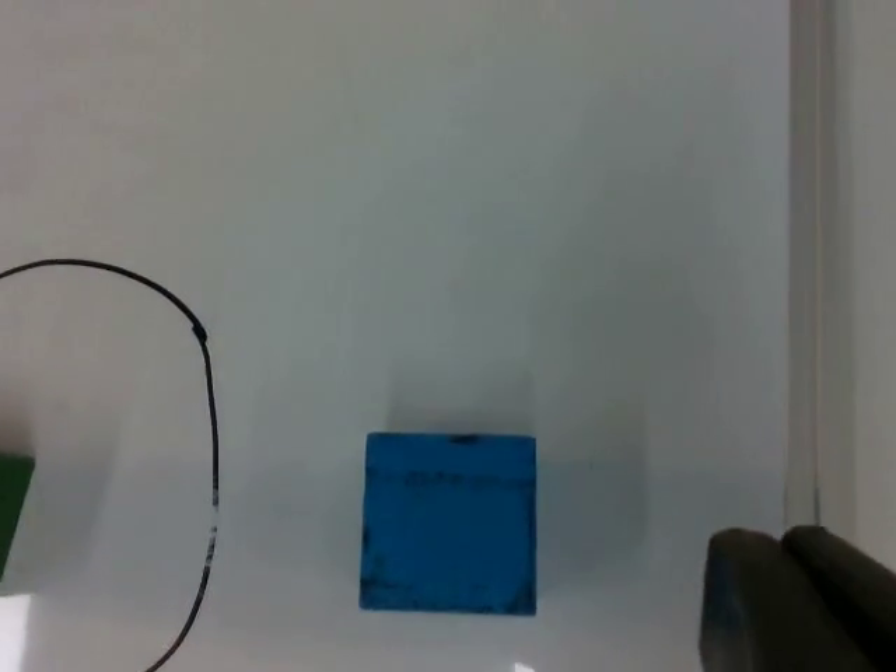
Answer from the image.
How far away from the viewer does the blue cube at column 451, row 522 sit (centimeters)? 24.7
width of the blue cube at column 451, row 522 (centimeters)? 5.0
